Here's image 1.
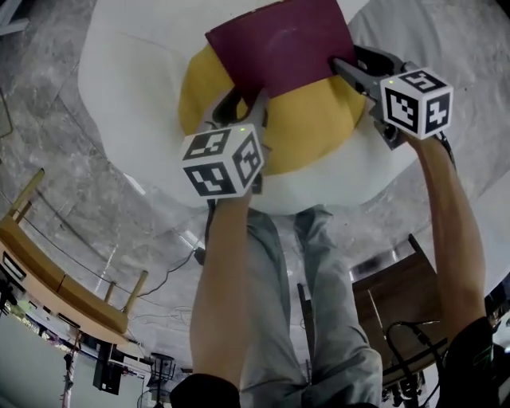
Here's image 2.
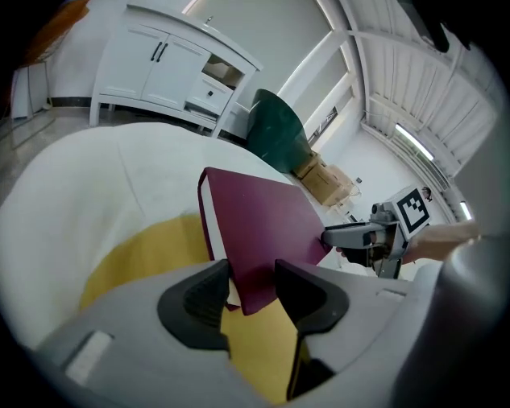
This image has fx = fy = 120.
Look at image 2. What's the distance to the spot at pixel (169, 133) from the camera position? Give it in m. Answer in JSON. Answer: {"result_m": 0.25}
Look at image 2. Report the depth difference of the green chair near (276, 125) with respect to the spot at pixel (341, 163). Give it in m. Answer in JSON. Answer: {"result_m": -2.42}
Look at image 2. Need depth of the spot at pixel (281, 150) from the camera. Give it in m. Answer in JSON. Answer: {"result_m": 1.22}
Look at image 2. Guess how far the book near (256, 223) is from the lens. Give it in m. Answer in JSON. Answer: {"result_m": 0.12}
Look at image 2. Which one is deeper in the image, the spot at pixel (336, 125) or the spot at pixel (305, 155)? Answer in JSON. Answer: {"result": "spot at pixel (336, 125)"}
